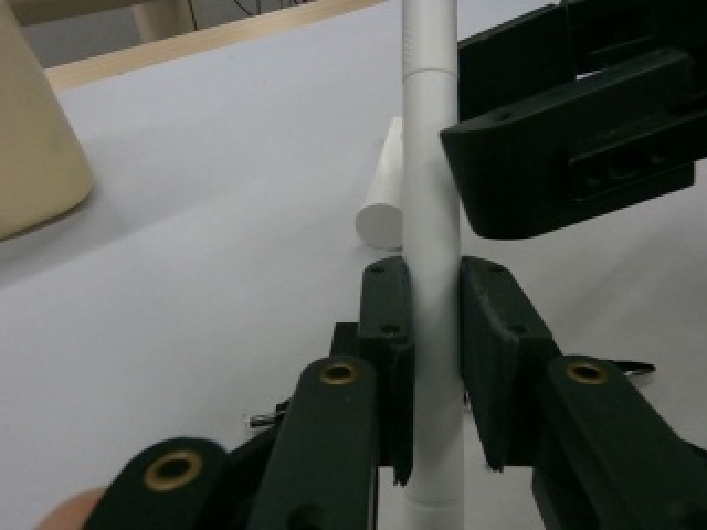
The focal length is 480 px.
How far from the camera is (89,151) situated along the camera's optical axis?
0.294 meters

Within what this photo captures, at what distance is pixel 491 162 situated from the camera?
78mm

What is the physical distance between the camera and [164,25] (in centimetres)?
171.0

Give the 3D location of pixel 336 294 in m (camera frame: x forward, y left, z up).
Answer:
(0.212, 0.007, -0.013)

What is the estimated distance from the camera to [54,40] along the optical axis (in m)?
2.045

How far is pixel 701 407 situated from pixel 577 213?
0.459 ft

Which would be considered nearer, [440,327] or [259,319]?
[440,327]

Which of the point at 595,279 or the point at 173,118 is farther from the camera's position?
the point at 173,118

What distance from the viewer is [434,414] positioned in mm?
88

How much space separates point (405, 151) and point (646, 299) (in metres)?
0.169

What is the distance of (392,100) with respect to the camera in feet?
1.095

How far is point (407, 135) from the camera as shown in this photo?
9.4cm

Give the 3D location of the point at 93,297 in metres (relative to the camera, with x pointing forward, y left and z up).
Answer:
(0.216, 0.111, -0.014)

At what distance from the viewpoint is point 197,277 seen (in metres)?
0.222

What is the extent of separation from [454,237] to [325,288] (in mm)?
129

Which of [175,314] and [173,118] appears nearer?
[175,314]

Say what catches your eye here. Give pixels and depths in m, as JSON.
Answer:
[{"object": "white pen", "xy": [429, 221], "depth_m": 0.090}]
